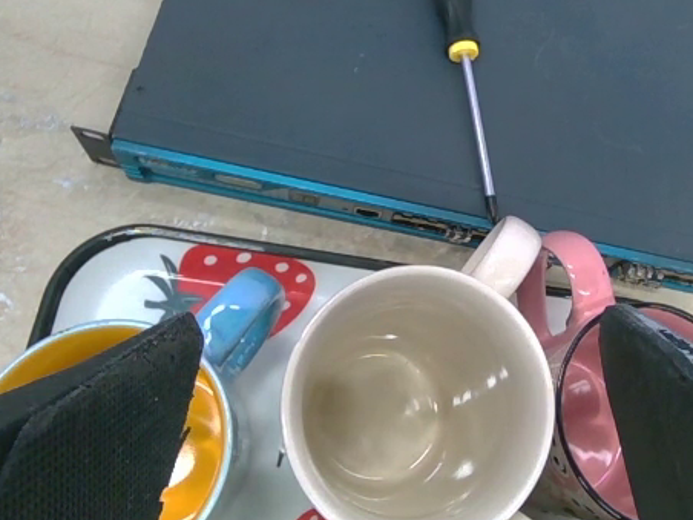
[request] Is the pink cup at pixel column 584, row 490 less than 0.07 meters away from the gripper tips or not? Yes or no?
[reply] No.
[request] Measure the sideways offset of the blue-handled cup at pixel column 236, row 318 from the jaws.
[reply] 0.070 meters left.
[request] Compute the distance along the gripper's forward axis from the finger tips to the blue-handled cup at pixel column 236, row 318.
[reply] 0.058 meters.
